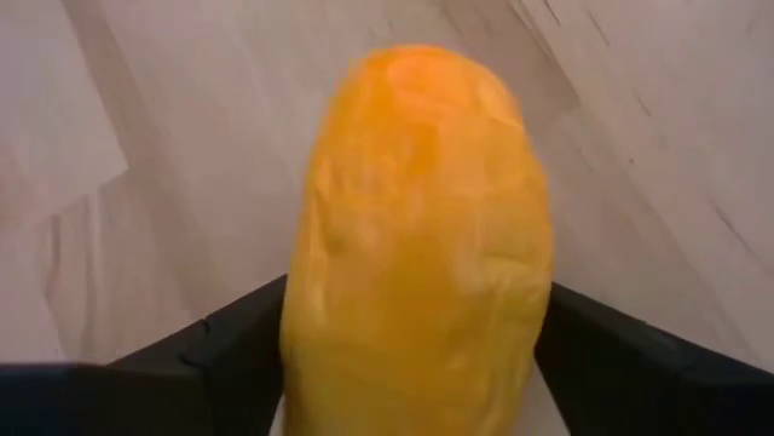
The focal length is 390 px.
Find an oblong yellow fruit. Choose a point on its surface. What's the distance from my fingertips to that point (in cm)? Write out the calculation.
Where the fingertips would meet: at (422, 287), depth ≈ 10.9 cm
Oblong yellow fruit: at (416, 230), depth ≈ 6.8 cm
Ahead = object depth - fingertip depth = 6.8 - 10.9 = -4.1 cm
Right of the fingertips ≈ -0.5 cm
Down from the fingertips ≈ -1.7 cm
Distance = sqrt(ahead^2 + right^2 + down^2) = sqrt((-4.1)^2 + (-0.5)^2 + (-1.7)^2) = 4.5 cm
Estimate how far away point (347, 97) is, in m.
0.08
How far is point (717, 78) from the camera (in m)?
0.11
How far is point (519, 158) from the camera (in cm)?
7.6
